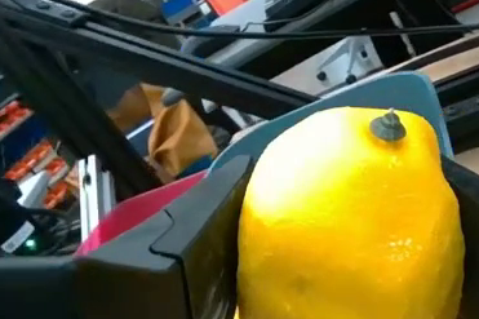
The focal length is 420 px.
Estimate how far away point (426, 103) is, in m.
0.232
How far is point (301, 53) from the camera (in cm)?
62.7
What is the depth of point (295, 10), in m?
0.604
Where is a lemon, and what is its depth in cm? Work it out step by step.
Position in the image: (349, 216)
Endpoints: (240, 220), (458, 220)
Size in the image = 458 − 240 = 218 px
True size ≈ 4.2 cm
Distance = focal length × true size ÷ size in the image = 420 × 4.2 ÷ 218 = 8.1 cm
